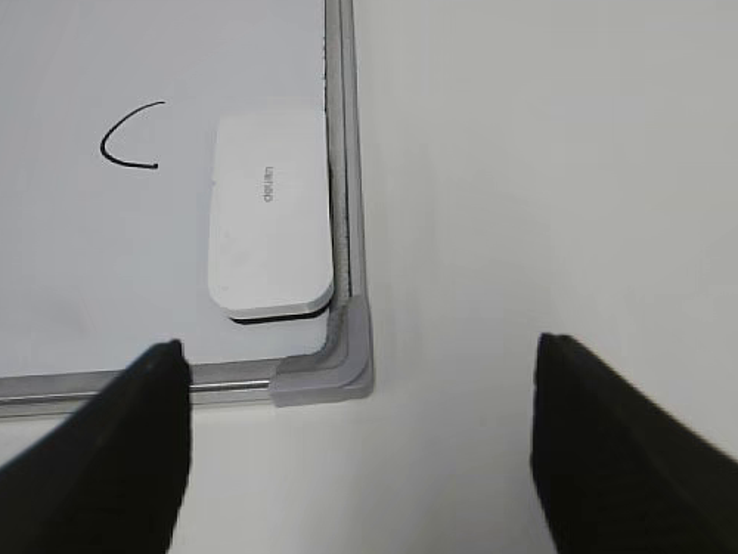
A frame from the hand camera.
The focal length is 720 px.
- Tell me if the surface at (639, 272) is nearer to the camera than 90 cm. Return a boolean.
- True
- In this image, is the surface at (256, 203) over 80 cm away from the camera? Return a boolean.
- False
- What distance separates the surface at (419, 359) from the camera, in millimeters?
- The surface at (419, 359) sits about 360 mm away.
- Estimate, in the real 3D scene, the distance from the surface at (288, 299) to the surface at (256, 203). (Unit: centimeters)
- Just about 5.8 cm.
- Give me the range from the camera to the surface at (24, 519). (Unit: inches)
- Somewhere near 2.9 in.
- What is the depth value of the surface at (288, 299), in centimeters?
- It's about 34.2 cm away.
